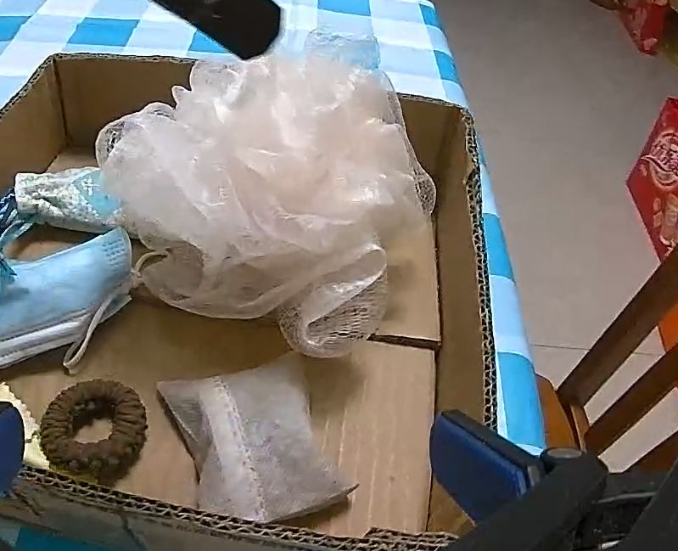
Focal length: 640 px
Of the spot at (524, 389) and the pouf at pixel (269, 185), the more remote from the camera is the spot at (524, 389).
Looking at the grey sachet at pixel (260, 438) and the spot at (30, 236), the camera sits closer to the grey sachet at pixel (260, 438).
Measured from the camera, the spot at (89, 394) is 24.9 cm away.
The distance from the camera to the shallow cardboard box at pixel (467, 210) exceeds that to the brown scrunchie at pixel (94, 427) by 4.9 cm.
Looking through the camera, the blue face mask at pixel (48, 291) is about 25.6 cm away.
In the comparison between the spot at (535, 182) and the spot at (598, 94), the closer to the camera is the spot at (535, 182).
